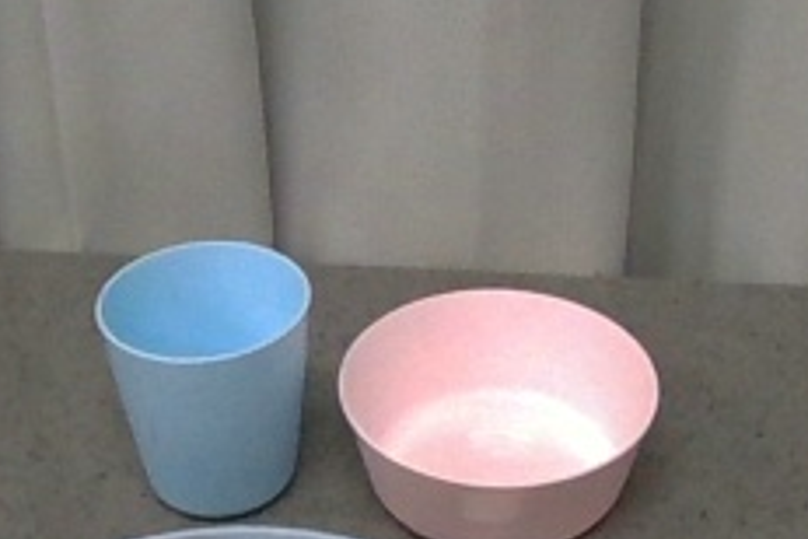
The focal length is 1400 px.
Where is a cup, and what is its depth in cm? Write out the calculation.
Pixel: (197, 320)
Edge pixels: (117, 379), (302, 379)
Size in pixels = 302 - 117 = 185 px
Actual size ≈ 6.5 cm
Depth = focal length * actual size / size in pixels = 1400 * 6.5 / 185 = 49.2 cm
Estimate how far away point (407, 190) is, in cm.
66.3
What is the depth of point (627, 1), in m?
0.616
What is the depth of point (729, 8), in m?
0.621
